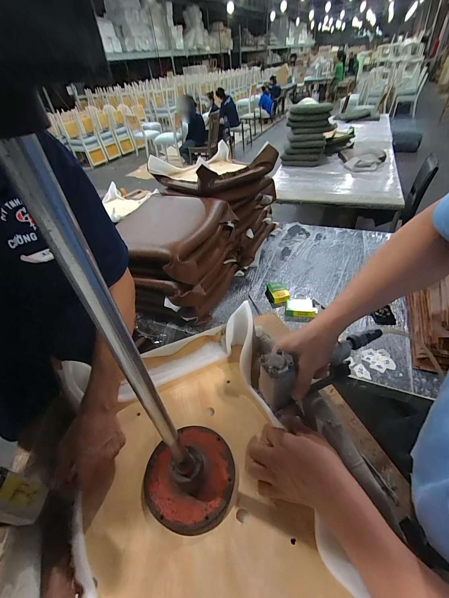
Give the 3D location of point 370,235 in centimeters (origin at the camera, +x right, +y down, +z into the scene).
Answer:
(84.8, -36.7, 154.5)

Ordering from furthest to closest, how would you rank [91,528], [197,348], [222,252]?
[222,252], [197,348], [91,528]

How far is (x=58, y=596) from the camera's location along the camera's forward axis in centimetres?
35.4

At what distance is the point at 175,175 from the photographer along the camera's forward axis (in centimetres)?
132.3

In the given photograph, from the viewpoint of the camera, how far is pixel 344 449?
1.424ft

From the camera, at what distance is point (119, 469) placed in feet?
1.47

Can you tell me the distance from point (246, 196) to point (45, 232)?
4.396 feet

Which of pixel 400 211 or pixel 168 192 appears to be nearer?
pixel 168 192

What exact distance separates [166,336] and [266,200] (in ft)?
3.08

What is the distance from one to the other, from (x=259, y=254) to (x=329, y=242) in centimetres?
42.1

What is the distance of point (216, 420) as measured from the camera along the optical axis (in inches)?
20.01

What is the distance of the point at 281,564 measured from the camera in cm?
36.0

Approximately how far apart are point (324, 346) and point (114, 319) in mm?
337

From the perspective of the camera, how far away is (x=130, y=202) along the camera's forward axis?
178.7cm

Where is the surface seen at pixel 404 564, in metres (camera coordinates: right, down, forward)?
(0.177, 0.261, 0.261)

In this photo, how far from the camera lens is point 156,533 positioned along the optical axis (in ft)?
1.27

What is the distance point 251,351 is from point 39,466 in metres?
0.43

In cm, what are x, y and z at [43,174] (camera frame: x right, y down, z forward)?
(-8.9, -6.1, 13.1)

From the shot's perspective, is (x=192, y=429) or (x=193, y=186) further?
(x=193, y=186)

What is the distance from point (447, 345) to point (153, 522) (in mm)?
875

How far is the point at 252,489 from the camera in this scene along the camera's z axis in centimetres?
42.0

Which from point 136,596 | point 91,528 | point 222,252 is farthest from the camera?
point 222,252

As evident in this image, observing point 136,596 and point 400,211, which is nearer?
point 136,596
